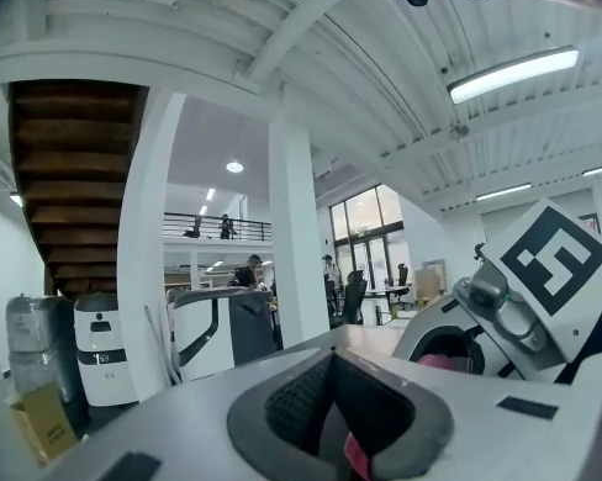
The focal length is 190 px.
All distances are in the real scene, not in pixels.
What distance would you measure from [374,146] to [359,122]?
1.657 ft

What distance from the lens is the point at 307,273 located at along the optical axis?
1.072 metres

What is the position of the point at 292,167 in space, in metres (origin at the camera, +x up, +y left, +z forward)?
(0.479, 0.059, 1.196)

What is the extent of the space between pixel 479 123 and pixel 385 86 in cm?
120.2

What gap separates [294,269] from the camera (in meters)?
1.034

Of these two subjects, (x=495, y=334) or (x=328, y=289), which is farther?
(x=328, y=289)

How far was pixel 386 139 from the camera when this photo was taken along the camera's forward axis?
2.019 m

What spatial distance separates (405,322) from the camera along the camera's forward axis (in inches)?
58.68

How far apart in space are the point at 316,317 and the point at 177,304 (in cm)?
93.4

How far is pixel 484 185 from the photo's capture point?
102.90 inches

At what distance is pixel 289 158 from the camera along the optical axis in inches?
46.97

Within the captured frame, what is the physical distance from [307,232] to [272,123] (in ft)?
3.243

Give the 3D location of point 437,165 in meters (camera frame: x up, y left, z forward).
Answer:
(1.270, -2.153, 2.458)

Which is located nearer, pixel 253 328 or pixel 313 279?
pixel 313 279

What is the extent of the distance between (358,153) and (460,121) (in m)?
1.316

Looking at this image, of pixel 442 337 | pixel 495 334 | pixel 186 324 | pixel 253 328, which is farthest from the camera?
pixel 253 328

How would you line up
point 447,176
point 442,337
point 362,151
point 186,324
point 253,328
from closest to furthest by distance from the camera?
point 442,337, point 186,324, point 253,328, point 362,151, point 447,176

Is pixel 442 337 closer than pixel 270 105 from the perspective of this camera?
Yes

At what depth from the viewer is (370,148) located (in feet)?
7.019

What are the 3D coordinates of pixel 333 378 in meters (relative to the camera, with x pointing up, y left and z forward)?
(-0.078, -0.016, 0.088)

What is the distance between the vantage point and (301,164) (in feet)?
4.096

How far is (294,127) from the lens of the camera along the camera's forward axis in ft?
4.243

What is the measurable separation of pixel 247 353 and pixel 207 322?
34.9 centimetres
